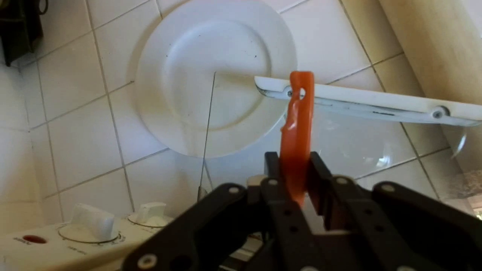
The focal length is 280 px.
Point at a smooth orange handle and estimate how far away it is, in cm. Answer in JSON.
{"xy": [296, 130], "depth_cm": 16.1}
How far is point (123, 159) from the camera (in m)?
0.376
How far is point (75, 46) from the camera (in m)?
0.433
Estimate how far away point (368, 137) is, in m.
0.299
